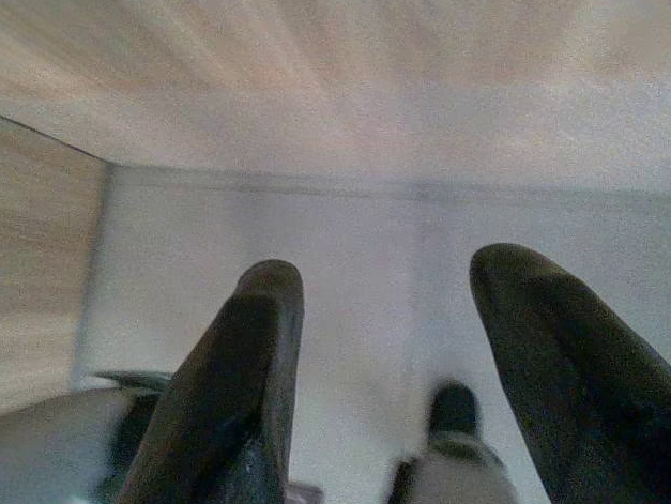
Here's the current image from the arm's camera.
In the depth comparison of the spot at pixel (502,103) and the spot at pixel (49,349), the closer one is the spot at pixel (502,103).
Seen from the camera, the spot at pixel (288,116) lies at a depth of 41.2cm.
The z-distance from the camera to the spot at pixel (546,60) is 27.2cm.
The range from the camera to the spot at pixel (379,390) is 63.4cm.
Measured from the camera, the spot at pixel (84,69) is 37.1cm away.
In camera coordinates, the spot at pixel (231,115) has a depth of 42.7cm.
